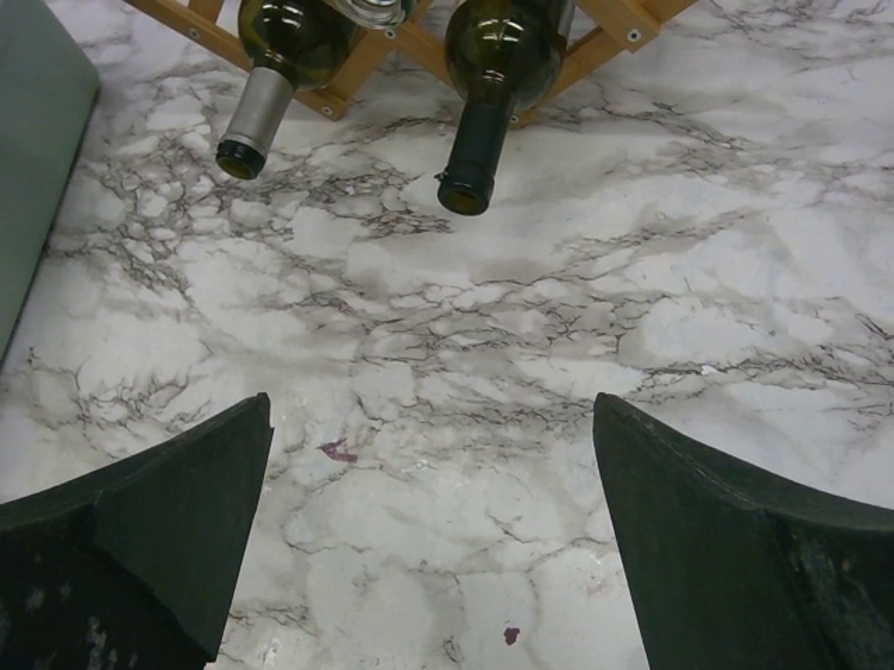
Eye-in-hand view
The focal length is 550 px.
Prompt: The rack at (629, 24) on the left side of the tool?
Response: No

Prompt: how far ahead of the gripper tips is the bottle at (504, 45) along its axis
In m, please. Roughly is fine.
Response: 0.25

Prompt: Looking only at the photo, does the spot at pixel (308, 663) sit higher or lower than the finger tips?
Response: Lower

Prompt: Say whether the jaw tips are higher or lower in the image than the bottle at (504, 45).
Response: Lower

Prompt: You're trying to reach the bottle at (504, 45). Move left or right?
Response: right

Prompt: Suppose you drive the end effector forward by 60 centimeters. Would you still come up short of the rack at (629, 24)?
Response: No

